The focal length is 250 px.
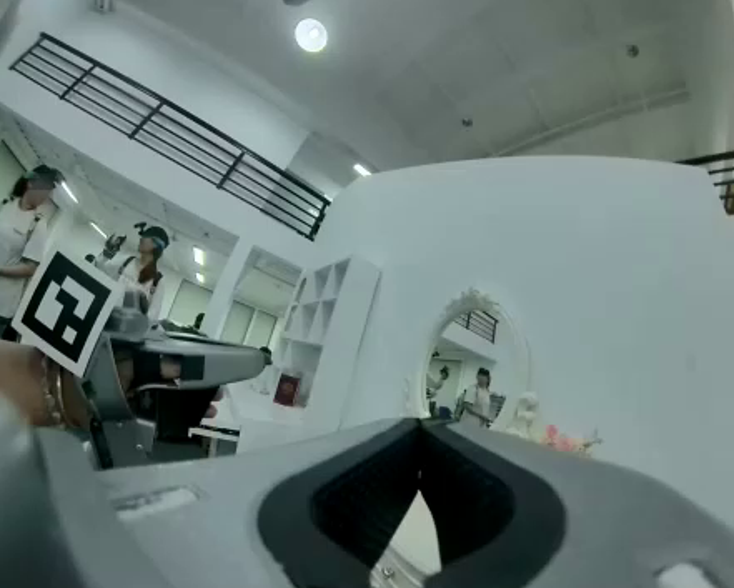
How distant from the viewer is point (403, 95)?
147.96 inches

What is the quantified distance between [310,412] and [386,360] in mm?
553

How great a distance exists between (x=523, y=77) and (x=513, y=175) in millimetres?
3518

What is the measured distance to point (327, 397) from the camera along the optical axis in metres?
1.482

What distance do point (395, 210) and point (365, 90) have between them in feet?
10.953

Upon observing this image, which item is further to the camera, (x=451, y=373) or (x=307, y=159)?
(x=307, y=159)

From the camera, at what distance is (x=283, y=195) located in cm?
373.1

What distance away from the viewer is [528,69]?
254.4cm

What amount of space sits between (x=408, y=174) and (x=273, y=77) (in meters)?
3.745

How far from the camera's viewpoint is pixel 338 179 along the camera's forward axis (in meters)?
4.947

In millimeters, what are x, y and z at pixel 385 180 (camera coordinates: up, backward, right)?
(1236, -2611, 168)

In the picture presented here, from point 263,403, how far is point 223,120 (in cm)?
422.3

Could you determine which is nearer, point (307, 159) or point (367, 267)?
point (367, 267)

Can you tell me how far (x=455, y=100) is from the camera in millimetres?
3578

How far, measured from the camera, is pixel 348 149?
495.0cm

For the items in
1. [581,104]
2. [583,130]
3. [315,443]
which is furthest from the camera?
[583,130]

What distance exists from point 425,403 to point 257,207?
3.401 meters

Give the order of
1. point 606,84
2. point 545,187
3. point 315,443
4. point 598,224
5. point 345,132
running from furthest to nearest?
1. point 345,132
2. point 606,84
3. point 545,187
4. point 598,224
5. point 315,443

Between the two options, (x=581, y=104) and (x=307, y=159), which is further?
(x=307, y=159)

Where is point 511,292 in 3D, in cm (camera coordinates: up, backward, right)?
(0.6, -92.2, 59.2)

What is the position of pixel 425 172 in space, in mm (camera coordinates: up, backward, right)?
(1055, -1996, 471)

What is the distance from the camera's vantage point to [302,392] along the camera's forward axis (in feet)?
6.308

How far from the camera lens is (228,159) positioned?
10.868 feet
